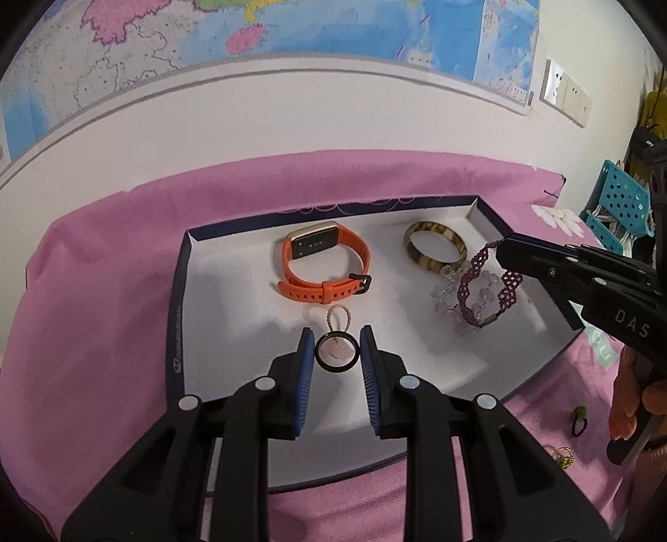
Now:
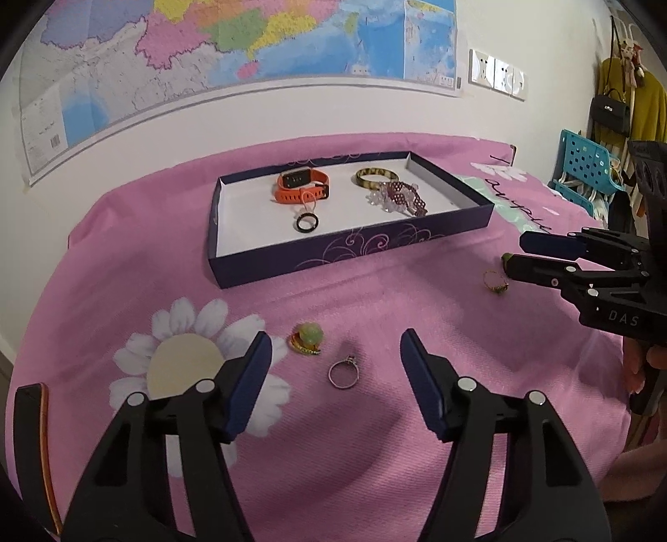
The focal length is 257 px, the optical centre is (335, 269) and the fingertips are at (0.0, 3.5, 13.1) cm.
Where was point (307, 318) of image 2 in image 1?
out of view
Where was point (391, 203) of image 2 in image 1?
[466, 314]
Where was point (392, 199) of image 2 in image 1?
[466, 300]
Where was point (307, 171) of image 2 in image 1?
[333, 230]
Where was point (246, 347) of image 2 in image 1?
out of view
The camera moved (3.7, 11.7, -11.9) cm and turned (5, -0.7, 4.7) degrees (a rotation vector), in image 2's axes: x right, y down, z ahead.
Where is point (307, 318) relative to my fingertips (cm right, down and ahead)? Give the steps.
In image 1: out of view, so can't triangulate
Estimated depth ~ 17.7 cm
Right of the camera = (x - centre x) * depth / focal length = (307 - 335) * 17.7 / 257 = -1.9 cm
Down from the camera = (y - centre y) * depth / focal length = (318 - 269) * 17.7 / 257 = 3.4 cm
Offset = (right, down, depth) - fingertips = (-1.9, 3.4, 17.7) - (0.0, 3.5, 13.1) = (-1.9, -0.1, 4.6) cm
If I closed now, would that point be between the fingertips? no
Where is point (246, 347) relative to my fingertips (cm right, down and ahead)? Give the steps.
In image 1: out of view, so can't triangulate
Estimated depth ~ 15.7 cm
Right of the camera ~ -5.8 cm
Down from the camera ~ 5.2 cm
Offset = (right, down, depth) - fingertips = (-5.8, 5.2, 15.7) - (0.0, 3.5, 13.1) = (-5.8, 1.7, 2.6) cm
If I closed now, would that point be between the fingertips? no
